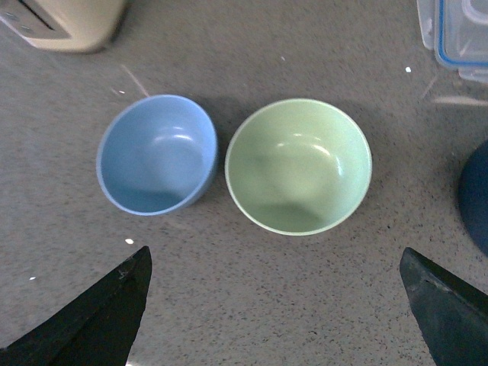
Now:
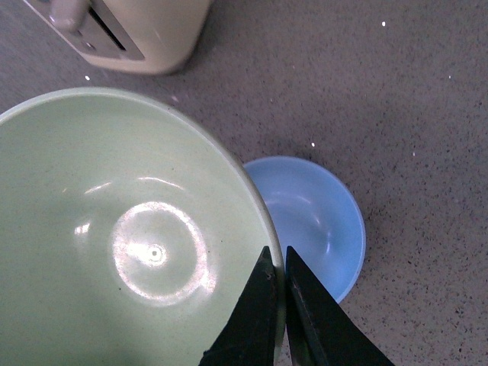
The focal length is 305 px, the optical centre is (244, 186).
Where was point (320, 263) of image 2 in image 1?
[202, 181]
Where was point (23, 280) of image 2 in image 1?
out of view
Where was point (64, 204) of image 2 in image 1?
out of view
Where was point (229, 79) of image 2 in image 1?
[144, 52]
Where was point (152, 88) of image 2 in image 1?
[86, 63]
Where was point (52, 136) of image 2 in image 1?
out of view
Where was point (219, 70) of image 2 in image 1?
[137, 45]
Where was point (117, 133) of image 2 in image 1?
out of view
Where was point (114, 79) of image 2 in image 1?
[58, 60]
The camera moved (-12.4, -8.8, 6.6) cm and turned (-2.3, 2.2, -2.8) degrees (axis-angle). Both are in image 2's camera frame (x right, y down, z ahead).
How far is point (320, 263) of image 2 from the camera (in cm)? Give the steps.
In image 1: (202, 181)
Lens distortion: small
Without the rotation = (202, 181) rotated by (2.3, -2.2, 2.8) degrees = (191, 166)
Shift in x = 191 - 320 = -129 px
Pixels from centre = 191 - 244 = -53 px
Depth = (focal length · move right - pixels from centre · move ahead) / shift = (305 · (-12.4) - (-53) · 6.6) / (-129) = (-3782 - (-349.8)) / (-129) = -3432.2 / (-129) = 26.6 cm
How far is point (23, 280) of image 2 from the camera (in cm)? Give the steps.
In image 1: out of view, so can't triangulate
Depth by eye ≈ 14.6 cm
